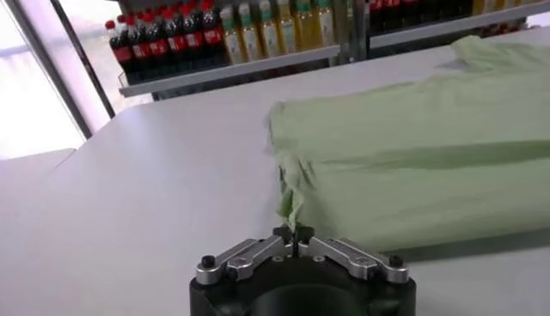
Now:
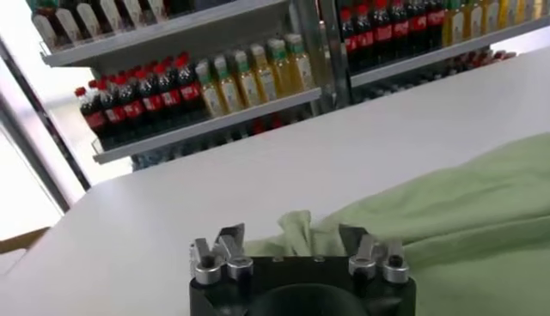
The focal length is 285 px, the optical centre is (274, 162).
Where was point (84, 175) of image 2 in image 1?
[111, 105]
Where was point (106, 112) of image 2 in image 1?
[133, 47]
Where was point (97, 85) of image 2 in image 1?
[125, 20]
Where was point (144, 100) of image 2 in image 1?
[169, 39]
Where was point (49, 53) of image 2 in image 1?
out of view
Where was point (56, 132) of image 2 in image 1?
[88, 62]
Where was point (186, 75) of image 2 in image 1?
[211, 19]
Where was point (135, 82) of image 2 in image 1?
[161, 21]
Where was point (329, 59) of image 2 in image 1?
[352, 17]
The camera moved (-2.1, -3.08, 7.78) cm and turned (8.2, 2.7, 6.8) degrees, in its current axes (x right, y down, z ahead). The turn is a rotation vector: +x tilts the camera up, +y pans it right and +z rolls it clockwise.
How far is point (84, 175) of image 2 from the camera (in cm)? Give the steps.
Match in image 1: (111, 105)
Lens distortion: small
Corrected for the turn = (111, 105) rotated by (-8.2, -2.7, -6.8) degrees = (92, 166)
Disparity in y = 166 − 175 = -9 px, too small to triangulate
Depth ≈ 99.6 cm
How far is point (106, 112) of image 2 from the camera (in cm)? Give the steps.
Match in image 1: (133, 47)
Lens distortion: small
Corrected for the turn = (133, 47) rotated by (-8.2, -2.7, -6.8) degrees = (112, 107)
Disparity in x = 112 − 106 = 6 px, too small to triangulate
Depth ≈ 101.2 cm
